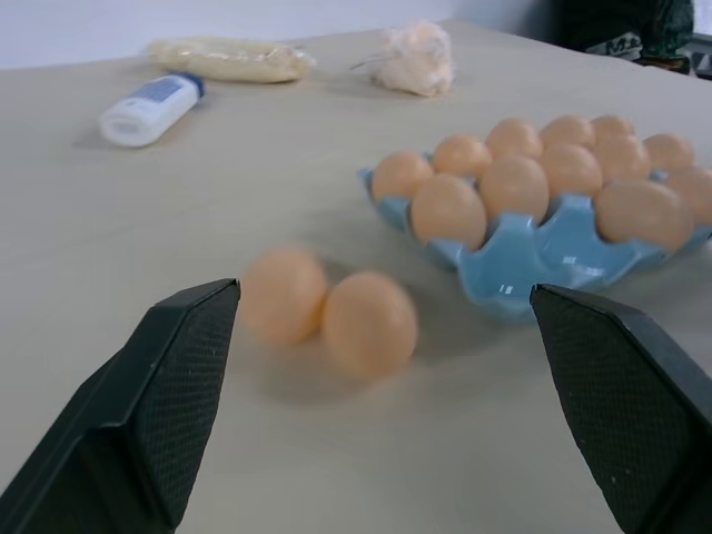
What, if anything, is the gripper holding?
Nothing; its jaws are open.
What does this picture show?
A robot gripper's dark jaws are open on a pale table around two brown eggs, with more eggs in a blue holder nearby.
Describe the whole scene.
Two brown eggs sit side by side on a pale tabletop between the open dark jaws of a gripper. To the right is a light blue egg holder filled with more brown eggs. Farther back are a white bottle with a blue cap and label, a long pale package and a crumpled pale bundle.
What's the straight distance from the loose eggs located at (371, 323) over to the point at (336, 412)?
Roughly 3 centimetres.
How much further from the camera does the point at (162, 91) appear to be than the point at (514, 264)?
Roughly 16 centimetres.
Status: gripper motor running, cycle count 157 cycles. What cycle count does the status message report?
The status message reports 157 cycles.
